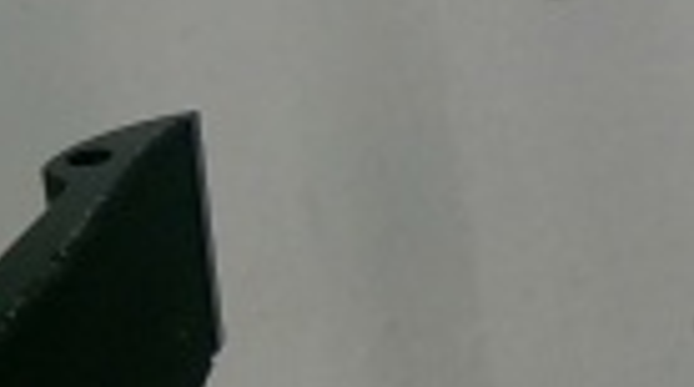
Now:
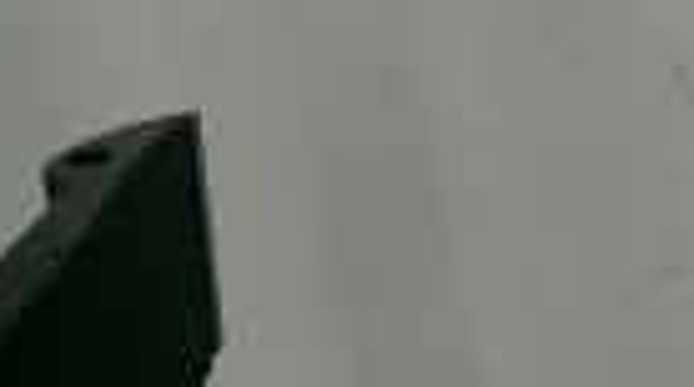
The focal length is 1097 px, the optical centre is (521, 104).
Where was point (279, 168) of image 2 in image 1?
out of view
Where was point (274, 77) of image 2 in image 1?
[306, 328]
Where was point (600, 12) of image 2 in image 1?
[623, 267]
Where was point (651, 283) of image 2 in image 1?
out of view
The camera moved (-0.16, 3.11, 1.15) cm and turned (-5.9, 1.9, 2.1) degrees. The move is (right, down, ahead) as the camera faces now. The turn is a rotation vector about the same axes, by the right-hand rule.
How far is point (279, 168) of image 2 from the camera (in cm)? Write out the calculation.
Same point in image 1: out of view, so can't triangulate
Estimated depth ≈ 22.3 cm
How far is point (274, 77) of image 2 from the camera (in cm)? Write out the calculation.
Same point in image 1: (306, 328)
Lens distortion: small
With the camera's turn undone = (306, 328) rotated by (5.9, -1.9, -2.1) degrees = (278, 222)
Disparity in y = 222 - 77 = 145 px
Pixels from centre = 222 - 104 = 118 px
Depth = (focal length × move down - pixels from centre × move ahead) / disparity = (1097 × 3.11 - 118 × 1.15) / 145 = (3411.67 - 135.7) / 145 = 3275.97 / 145 = 22.6 cm
